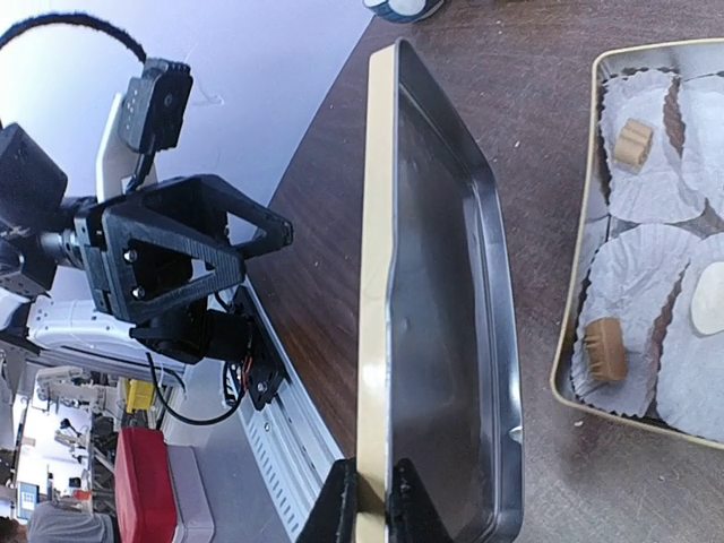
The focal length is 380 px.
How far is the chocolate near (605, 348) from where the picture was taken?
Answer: 157 millimetres
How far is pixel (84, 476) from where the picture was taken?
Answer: 2343 millimetres
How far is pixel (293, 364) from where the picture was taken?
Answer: 400 millimetres
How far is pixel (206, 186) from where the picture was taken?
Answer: 229 millimetres
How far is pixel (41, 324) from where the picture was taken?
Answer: 363 millimetres
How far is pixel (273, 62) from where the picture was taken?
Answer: 525 millimetres
